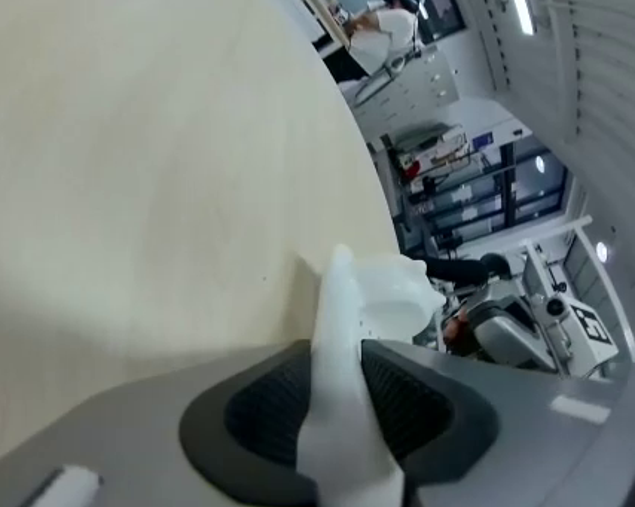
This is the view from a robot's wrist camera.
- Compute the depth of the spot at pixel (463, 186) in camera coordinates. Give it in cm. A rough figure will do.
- approx. 515 centimeters
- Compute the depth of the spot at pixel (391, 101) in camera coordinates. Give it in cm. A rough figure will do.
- approx. 307 centimeters
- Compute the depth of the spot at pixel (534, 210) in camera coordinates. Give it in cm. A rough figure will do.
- approx. 513 centimeters
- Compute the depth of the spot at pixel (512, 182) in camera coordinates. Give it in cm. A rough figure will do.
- approx. 468 centimeters
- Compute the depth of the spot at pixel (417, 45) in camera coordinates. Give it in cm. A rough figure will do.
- approx. 128 centimeters
